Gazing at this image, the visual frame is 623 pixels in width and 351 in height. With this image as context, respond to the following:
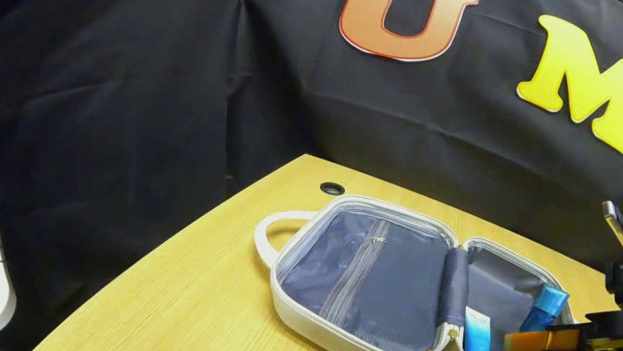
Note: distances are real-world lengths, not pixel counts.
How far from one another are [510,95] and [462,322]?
552 millimetres

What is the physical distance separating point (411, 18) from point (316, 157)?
470mm

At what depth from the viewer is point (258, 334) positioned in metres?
0.268

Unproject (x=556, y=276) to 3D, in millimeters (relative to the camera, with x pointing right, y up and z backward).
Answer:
(555, -228, -445)

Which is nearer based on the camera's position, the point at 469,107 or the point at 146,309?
the point at 146,309

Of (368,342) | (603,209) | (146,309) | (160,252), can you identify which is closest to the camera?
(368,342)

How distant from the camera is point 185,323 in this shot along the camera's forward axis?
0.266 m

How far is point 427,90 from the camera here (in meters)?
0.599

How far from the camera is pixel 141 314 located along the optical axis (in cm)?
26.1

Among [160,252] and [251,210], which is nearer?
[160,252]

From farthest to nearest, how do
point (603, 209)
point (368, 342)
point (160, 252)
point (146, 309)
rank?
point (603, 209) → point (160, 252) → point (146, 309) → point (368, 342)

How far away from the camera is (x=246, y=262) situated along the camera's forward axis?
37.7 cm

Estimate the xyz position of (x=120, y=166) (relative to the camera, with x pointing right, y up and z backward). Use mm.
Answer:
(-480, 57, -618)

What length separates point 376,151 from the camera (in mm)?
690

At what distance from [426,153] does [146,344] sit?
0.666 m

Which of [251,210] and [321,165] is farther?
[321,165]

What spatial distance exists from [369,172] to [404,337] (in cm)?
52.4

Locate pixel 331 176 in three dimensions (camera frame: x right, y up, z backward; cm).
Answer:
(4.6, -0.2, -67.7)

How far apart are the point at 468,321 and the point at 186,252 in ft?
1.344

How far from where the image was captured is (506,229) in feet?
1.982

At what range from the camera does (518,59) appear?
480 mm

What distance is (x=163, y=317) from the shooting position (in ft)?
0.871

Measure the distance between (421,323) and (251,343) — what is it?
0.187m
